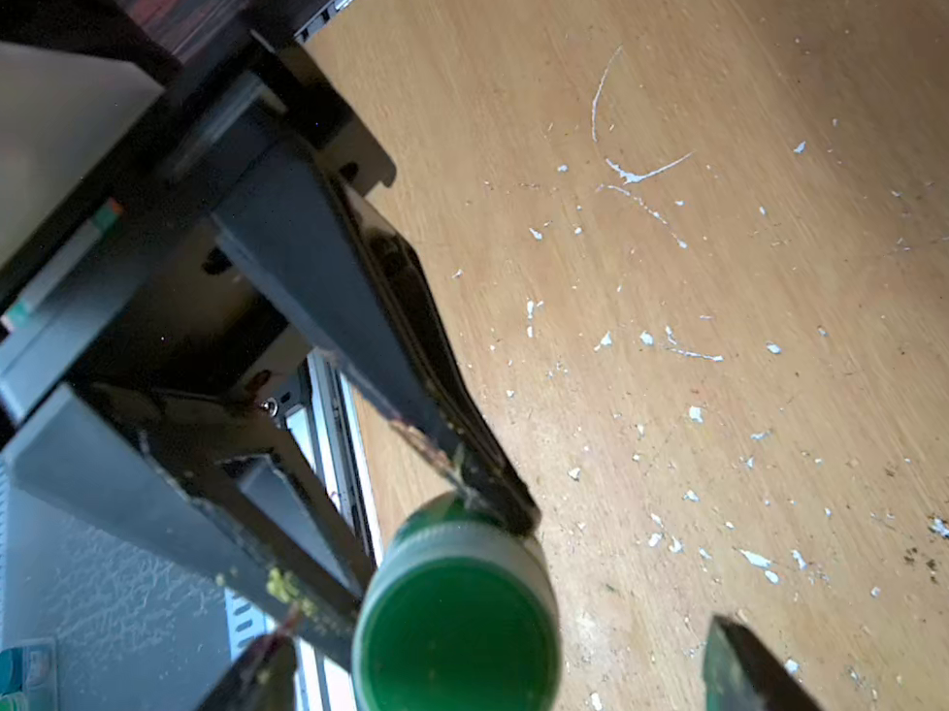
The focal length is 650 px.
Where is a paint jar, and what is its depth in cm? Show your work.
Location: (455, 632)
Edge pixels: (366, 593), (557, 688)
Size in pixels = √((557 − 366)² + (688 − 593)²) = 213 px
Physical size ≈ 3.1 cm
Depth = focal length × physical size / size in pixels = 650 × 3.1 / 213 = 9.5 cm
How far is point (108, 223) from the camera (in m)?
0.12
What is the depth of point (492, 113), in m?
0.49
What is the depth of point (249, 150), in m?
0.12
